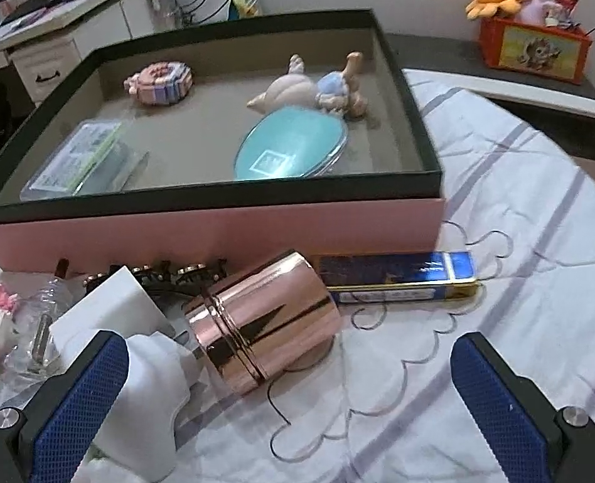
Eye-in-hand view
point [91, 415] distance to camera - 8.1 centimetres
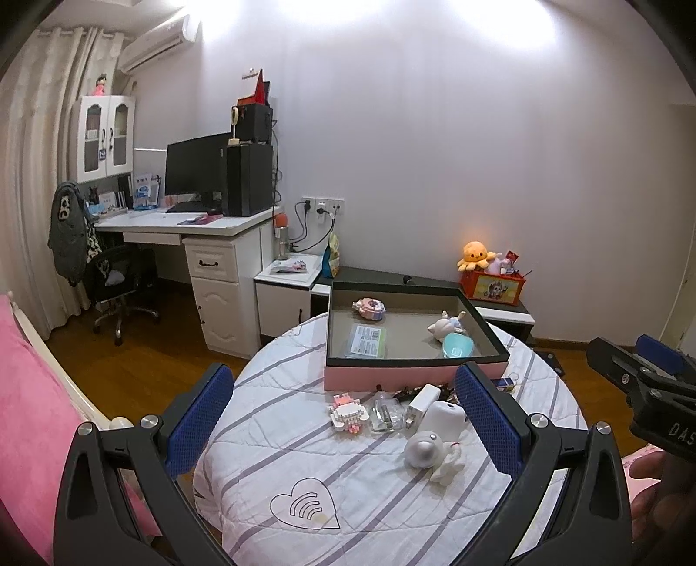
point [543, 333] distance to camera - 151.2 centimetres
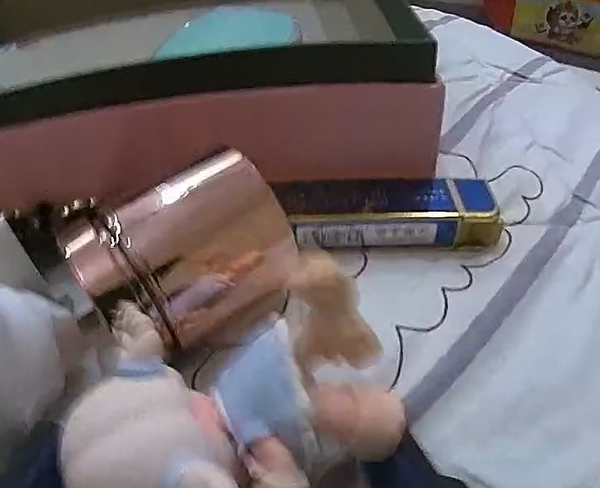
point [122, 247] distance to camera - 11.4 centimetres
